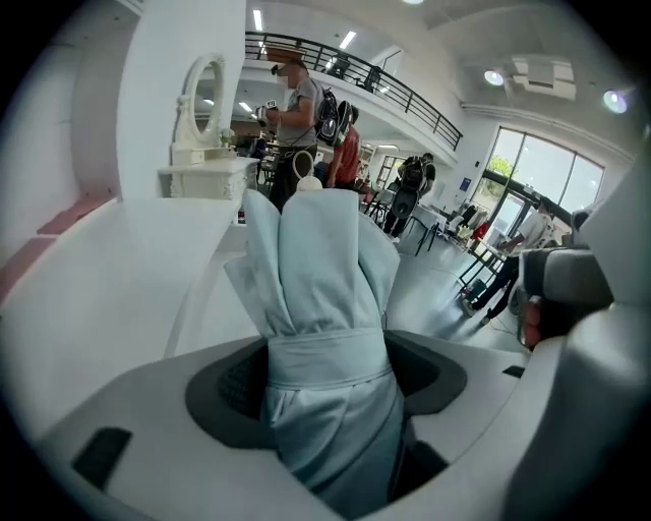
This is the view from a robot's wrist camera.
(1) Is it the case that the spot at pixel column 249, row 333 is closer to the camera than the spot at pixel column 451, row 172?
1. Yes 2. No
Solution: 1
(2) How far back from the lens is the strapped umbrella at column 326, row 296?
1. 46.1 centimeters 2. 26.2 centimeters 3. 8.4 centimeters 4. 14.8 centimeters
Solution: 3
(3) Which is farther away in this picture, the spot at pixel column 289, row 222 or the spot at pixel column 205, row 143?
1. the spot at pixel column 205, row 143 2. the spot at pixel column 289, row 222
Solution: 1
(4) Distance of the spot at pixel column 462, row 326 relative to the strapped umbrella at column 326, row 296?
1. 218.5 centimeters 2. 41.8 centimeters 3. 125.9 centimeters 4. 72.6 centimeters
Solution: 1
